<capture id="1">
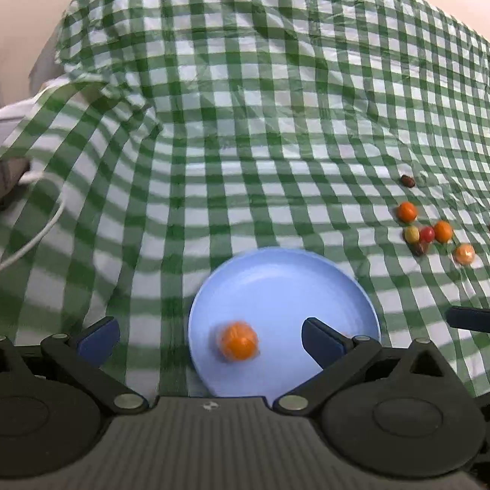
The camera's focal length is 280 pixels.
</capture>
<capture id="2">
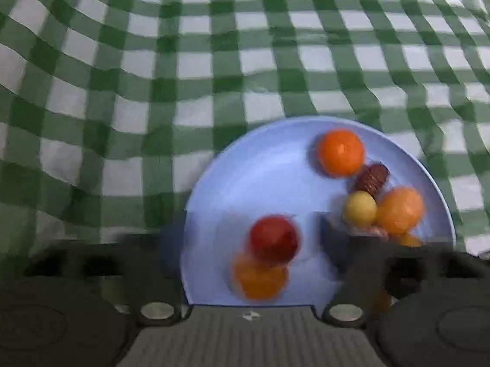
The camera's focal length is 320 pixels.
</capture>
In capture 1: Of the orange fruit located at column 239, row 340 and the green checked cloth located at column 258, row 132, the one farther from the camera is the green checked cloth.
